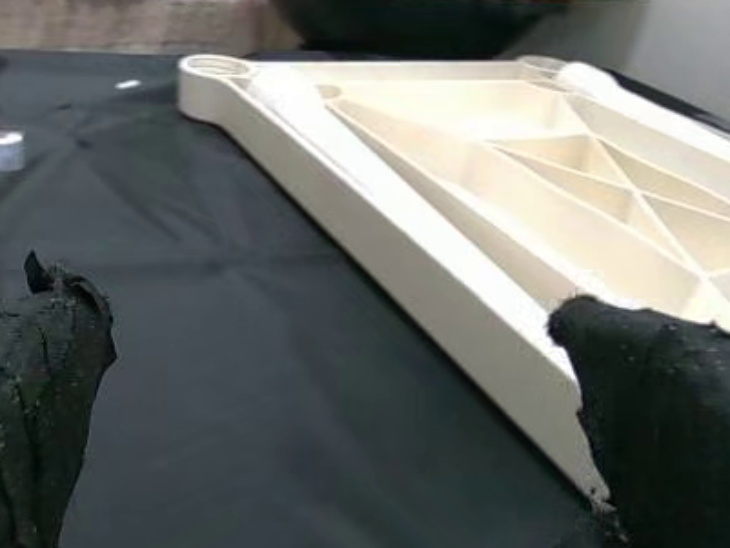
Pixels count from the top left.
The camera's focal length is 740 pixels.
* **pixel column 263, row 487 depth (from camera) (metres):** 0.226
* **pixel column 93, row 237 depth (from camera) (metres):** 0.327
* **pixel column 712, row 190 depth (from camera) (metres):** 0.474
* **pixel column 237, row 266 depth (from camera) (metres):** 0.330
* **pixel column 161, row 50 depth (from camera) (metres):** 0.852
